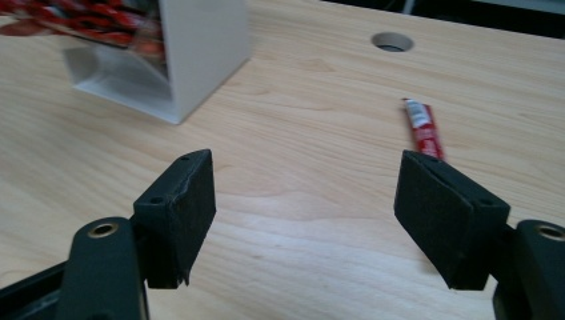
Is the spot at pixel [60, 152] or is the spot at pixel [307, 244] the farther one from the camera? The spot at pixel [60, 152]
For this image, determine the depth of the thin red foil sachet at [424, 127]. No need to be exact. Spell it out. Twenty-three centimetres
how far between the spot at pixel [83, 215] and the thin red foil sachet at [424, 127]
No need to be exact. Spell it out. Twenty-six centimetres
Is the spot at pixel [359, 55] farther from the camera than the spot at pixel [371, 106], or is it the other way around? The spot at pixel [359, 55]
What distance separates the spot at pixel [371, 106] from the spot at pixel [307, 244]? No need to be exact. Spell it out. Fifteen centimetres
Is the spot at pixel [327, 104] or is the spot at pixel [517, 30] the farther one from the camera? The spot at pixel [517, 30]
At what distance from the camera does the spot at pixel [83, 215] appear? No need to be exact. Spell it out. Nineteen centimetres
